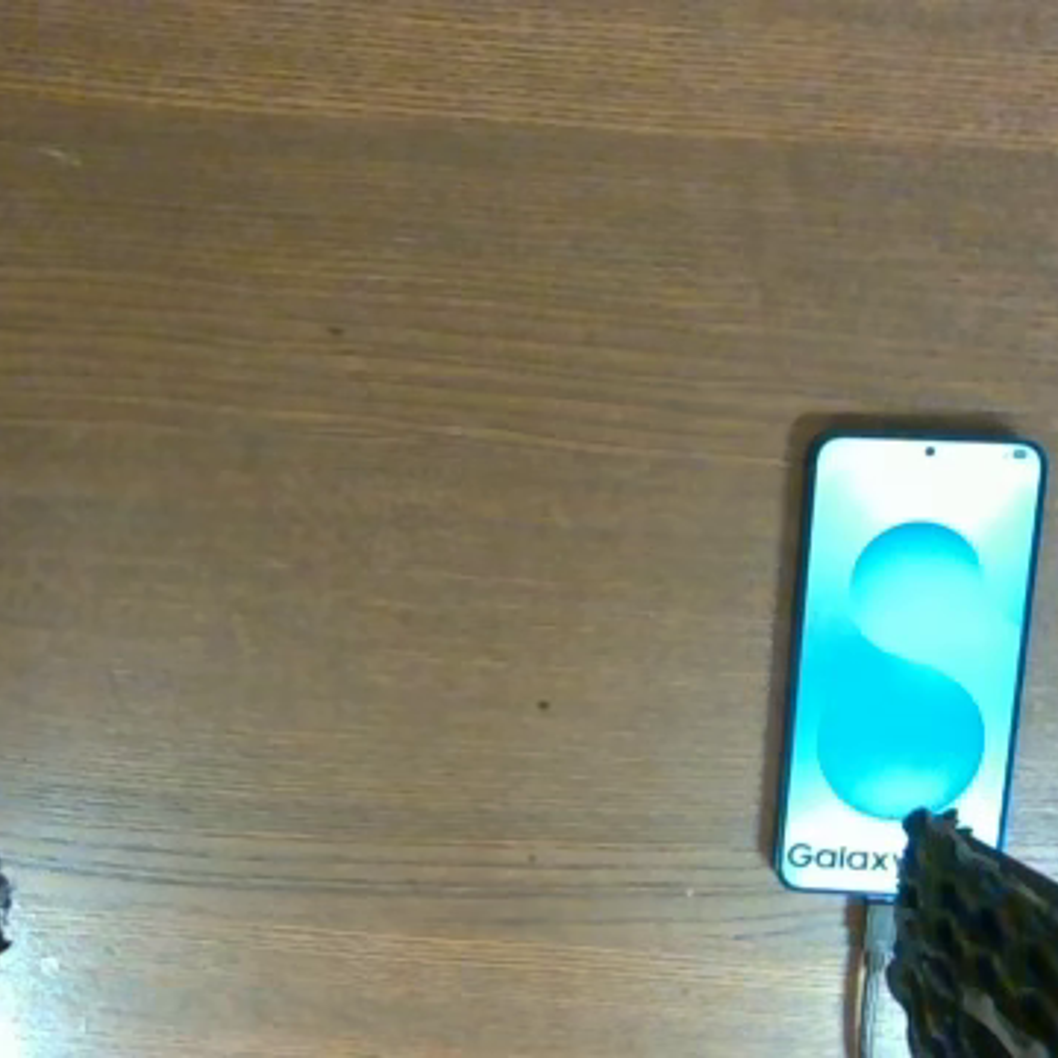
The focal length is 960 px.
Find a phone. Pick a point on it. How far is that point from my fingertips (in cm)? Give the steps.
Where the fingertips would meet: at (454, 868), depth ≈ 9.5 cm
Phone: at (921, 524), depth ≈ 31.4 cm
Ahead = object depth - fingertip depth = 31.4 - 9.5 = 21.9 cm
Right of the fingertips ≈ 15.2 cm
Down from the fingertips ≈ -3.6 cm
Total distance = √(ahead² + right² + down²) = √(21.9² + 15.2² + (-3.6)²) = 26.9 cm
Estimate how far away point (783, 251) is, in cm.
31.3
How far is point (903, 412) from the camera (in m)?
0.318
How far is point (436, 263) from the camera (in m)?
0.317
